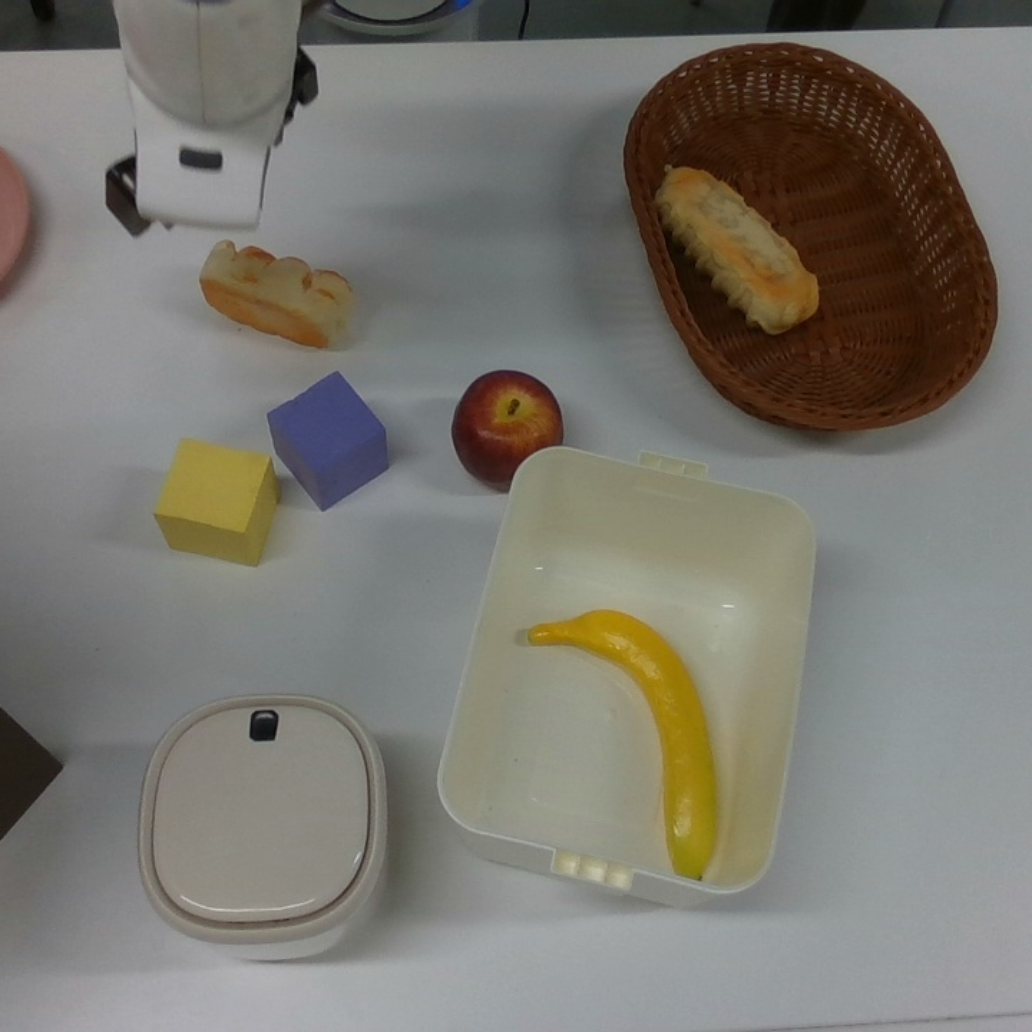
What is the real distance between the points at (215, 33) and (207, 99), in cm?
7.9
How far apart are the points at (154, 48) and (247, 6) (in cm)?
5.8
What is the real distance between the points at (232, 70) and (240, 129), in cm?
7.3
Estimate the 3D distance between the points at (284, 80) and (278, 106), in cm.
1.9
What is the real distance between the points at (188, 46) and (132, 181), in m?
0.206
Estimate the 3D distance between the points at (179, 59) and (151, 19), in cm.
2.6
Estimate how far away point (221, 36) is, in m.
0.553
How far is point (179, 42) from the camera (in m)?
0.556
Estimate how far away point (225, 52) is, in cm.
56.6
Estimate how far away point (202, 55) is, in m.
0.565
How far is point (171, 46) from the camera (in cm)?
56.3
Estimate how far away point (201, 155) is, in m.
0.658
